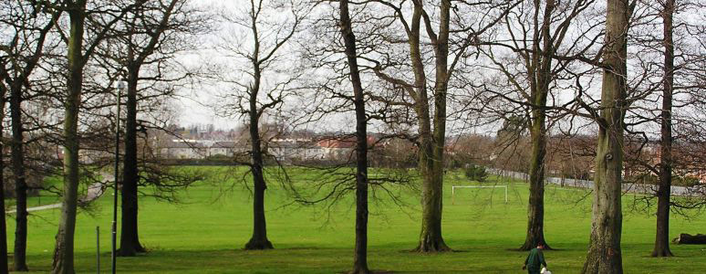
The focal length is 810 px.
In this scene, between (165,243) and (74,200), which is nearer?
(74,200)

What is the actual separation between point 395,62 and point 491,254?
1032 centimetres

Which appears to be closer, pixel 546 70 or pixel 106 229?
pixel 546 70

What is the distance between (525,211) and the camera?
243ft

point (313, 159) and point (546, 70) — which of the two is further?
point (313, 159)

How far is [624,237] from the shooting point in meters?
45.3

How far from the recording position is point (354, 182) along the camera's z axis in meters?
23.0

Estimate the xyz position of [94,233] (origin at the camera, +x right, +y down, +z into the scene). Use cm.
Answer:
(-1702, 633, 5322)

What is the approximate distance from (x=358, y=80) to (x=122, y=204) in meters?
14.0

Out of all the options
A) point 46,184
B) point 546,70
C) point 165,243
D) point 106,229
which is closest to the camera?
point 546,70

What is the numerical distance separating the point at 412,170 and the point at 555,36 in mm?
12323

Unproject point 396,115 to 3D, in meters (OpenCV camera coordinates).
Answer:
(1.26, -0.63, 23.59)

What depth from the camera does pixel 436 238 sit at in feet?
98.7

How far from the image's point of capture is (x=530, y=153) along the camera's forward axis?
33094 mm

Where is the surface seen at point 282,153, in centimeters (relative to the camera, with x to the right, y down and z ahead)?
(-326, 78, 3731)

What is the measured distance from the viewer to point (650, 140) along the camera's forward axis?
25047 mm

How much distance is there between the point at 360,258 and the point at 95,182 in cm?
1107

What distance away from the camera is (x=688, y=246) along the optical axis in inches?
1411

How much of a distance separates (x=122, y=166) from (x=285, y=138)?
7.78 metres

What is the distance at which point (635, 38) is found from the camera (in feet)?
51.8

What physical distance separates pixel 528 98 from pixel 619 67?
3.28 metres

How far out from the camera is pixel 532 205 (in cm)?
3050

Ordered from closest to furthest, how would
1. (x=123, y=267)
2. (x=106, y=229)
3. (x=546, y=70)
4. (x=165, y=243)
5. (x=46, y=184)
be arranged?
(x=546, y=70)
(x=123, y=267)
(x=46, y=184)
(x=165, y=243)
(x=106, y=229)
